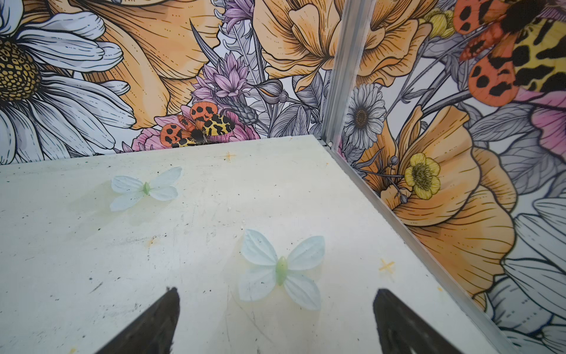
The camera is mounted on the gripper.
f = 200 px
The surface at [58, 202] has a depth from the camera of 28.1 centimetres.
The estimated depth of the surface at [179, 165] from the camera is 35.8 centimetres.
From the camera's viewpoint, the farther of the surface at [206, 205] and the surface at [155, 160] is the surface at [155, 160].
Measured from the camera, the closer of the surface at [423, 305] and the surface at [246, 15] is the surface at [423, 305].
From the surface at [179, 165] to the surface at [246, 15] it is 26.5 centimetres.
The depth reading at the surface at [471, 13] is 22.0 centimetres.
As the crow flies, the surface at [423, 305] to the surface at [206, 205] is 28.2 centimetres.
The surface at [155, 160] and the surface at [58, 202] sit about 13.8 centimetres from each other.
